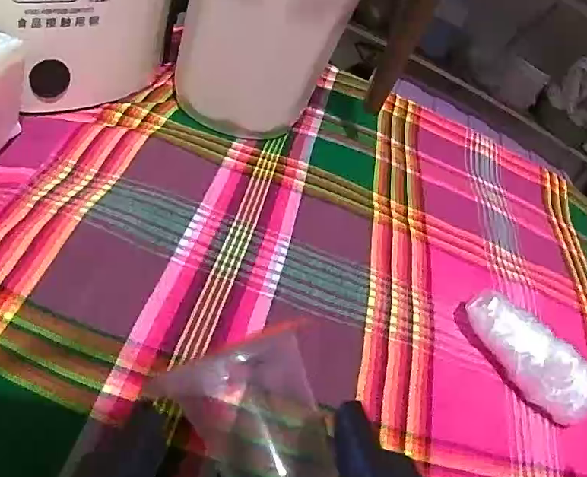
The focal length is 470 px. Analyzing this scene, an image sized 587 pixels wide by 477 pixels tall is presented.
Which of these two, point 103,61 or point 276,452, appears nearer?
point 276,452

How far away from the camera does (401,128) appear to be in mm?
316

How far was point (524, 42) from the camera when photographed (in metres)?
1.038

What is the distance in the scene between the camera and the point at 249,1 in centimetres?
18.8

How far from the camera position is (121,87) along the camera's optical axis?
22.5 centimetres

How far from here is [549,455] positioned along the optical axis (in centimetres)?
15.6

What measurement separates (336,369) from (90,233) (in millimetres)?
99

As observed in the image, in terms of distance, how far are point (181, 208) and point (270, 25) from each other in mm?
93

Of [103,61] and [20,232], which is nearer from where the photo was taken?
[20,232]

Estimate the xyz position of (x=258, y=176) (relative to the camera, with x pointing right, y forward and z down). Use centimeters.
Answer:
(-1.6, 21.8, -2.9)

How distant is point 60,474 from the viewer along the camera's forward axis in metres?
0.097

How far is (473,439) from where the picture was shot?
150 millimetres

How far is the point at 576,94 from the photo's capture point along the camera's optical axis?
913 mm

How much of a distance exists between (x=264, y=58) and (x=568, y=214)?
0.869ft

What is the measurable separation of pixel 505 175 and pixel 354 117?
0.403 ft

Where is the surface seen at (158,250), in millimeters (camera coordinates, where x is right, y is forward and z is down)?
(-48, 163, 4)

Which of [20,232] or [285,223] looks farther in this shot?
[285,223]

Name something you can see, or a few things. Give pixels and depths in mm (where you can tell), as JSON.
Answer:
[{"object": "clear plastic cup", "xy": [252, 422]}, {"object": "plaid tablecloth", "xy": [23, 377], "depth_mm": 112}, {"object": "crumpled clear plastic wad", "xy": [533, 354]}]
